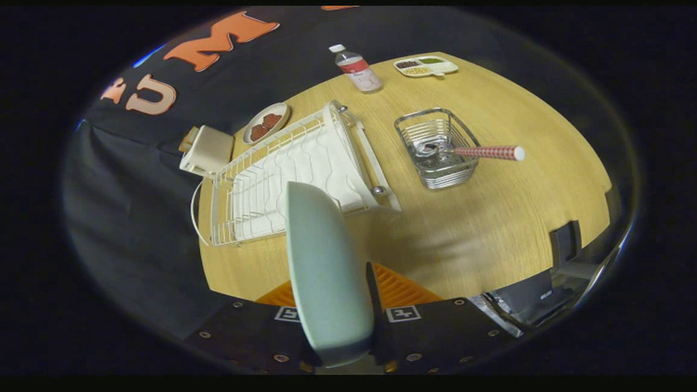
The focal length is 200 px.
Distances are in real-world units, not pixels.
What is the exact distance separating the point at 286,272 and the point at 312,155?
281 mm

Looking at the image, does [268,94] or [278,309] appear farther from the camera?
[268,94]

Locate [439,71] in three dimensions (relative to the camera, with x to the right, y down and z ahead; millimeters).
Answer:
(209, -324, 325)

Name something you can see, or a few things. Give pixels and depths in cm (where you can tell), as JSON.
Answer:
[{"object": "bottle", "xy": [359, 69], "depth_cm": 31.9}, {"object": "divided tray", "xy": [425, 66], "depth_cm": 34.7}, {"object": "small dish", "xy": [265, 123], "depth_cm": 51.0}, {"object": "spoon", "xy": [476, 152]}, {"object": "rack", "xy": [289, 172], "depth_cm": 41.7}, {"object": "wire basket", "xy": [437, 148]}]

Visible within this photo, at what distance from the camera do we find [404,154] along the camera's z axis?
0.324 meters

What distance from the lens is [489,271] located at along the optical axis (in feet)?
0.677

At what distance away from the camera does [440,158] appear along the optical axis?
289mm

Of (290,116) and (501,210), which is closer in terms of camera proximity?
(501,210)

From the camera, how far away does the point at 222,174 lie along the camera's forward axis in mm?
478

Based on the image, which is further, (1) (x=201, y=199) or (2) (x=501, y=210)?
(1) (x=201, y=199)

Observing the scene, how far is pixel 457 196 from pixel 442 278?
140 millimetres

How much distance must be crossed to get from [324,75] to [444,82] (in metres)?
0.376

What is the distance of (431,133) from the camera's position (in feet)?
0.992

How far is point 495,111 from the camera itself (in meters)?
0.262

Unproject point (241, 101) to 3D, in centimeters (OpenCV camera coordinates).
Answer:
(-38.2, -39.6, 55.8)

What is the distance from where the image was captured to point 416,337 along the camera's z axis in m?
0.051

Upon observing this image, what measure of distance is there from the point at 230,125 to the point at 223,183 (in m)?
0.308

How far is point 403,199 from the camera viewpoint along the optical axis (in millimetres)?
302
